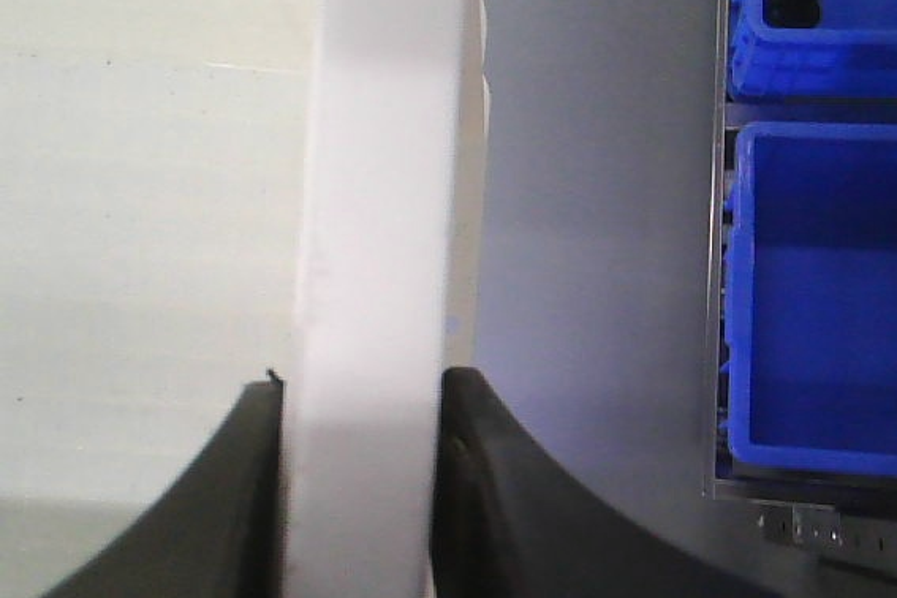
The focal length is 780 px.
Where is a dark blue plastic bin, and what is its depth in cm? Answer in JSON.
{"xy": [842, 315], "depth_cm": 90.0}
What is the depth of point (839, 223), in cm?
89.8
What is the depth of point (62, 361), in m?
0.303
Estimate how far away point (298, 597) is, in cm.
8.2
